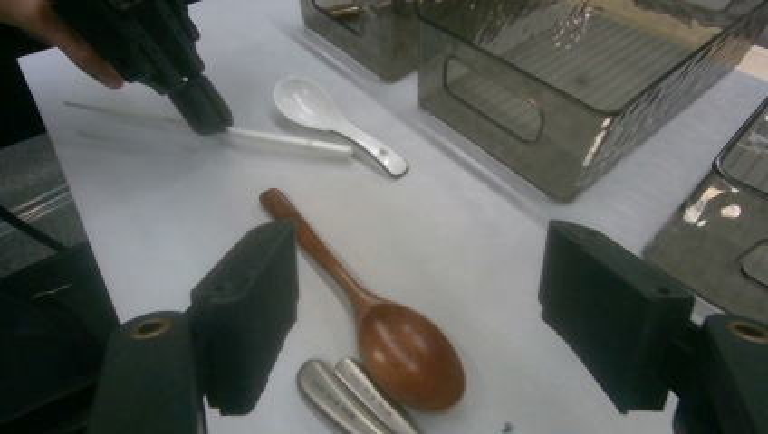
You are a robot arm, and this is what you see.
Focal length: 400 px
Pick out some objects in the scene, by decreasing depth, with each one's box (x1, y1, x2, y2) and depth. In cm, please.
1. gray transparent plastic bin: [301, 0, 418, 81]; 32.4 cm
2. white spoon: [274, 76, 408, 177]; 31.9 cm
3. gray transparent plastic bin: [418, 0, 768, 201]; 21.5 cm
4. silver metal utensil: [335, 358, 418, 434]; 20.2 cm
5. silver metal utensil: [297, 360, 393, 434]; 19.8 cm
6. gray transparent plastic bin: [643, 99, 768, 322]; 19.2 cm
7. brown wooden spoon: [259, 188, 466, 412]; 18.3 cm

